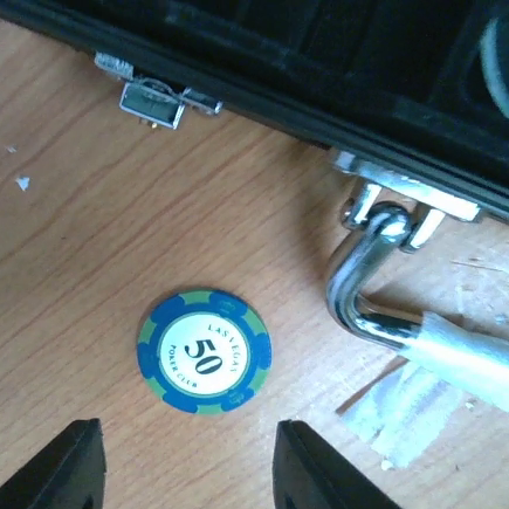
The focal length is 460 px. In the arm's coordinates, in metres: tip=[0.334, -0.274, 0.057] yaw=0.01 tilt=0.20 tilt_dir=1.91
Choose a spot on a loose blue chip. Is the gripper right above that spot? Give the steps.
Loose blue chip: pixel (204, 352)
Where the gripper would land: (200, 363)
Gap right in the image ≈ 0.002 m
Gap up in the image ≈ 0.003 m
Image right, in the arm's axes = (cos(yaw), sin(yaw)) = (cos(0.01), sin(0.01)) = (1.000, 0.010)
Image up, in the arm's axes = (-sin(yaw), cos(yaw)) = (-0.010, 1.000)
Move = gap right × image right + gap up × image up = 0.002 × (1.000, 0.010) + 0.003 × (-0.010, 1.000) = (0.002, 0.003) m
Target = tip + move = (0.334, -0.274) + (0.002, 0.003) = (0.336, -0.271) m
Length of the move = √(0.002² + 0.003²) = 0.004 m
Lined up (within 0.02 m)? 0.004 < 0.02, so yes
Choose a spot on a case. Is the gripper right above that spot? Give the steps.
Case: pixel (309, 59)
Where the gripper would land: (200, 363)
Gap right in the image ≈ 0.021 m
Gap up in the image ≈ 0.076 m
Image right, in the arm's axes = (cos(yaw), sin(yaw)) = (cos(0.01), sin(0.01)) = (1.000, 0.010)
Image up, in the arm's axes = (-sin(yaw), cos(yaw)) = (-0.010, 1.000)
Move = gap right × image right + gap up × image up = 0.021 × (1.000, 0.010) + 0.076 × (-0.010, 1.000) = (0.020, 0.076) m
Target = tip + move = (0.334, -0.274) + (0.020, 0.076) = (0.354, -0.198) m
Length of the move = √(0.020² + 0.076²) = 0.079 m
Lined up (within 0.02 m)? 0.079 ≥ 0.02, so no
